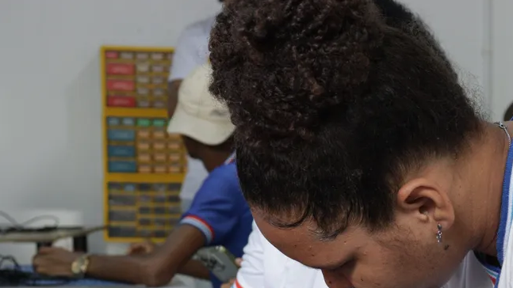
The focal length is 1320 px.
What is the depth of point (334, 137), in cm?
150.4
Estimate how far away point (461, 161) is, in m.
1.577
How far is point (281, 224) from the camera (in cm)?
158.3
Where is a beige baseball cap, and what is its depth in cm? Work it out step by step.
Pixel: (200, 111)
Opposite edges: (192, 71), (209, 145)
Size in pixels = √((209 − 192)² + (145 − 71)²) = 76 px
Real size ≈ 19.3 cm
Depth = focal length × real size ÷ size in pixels = 1320 × 19.3 ÷ 76 = 335.2 cm
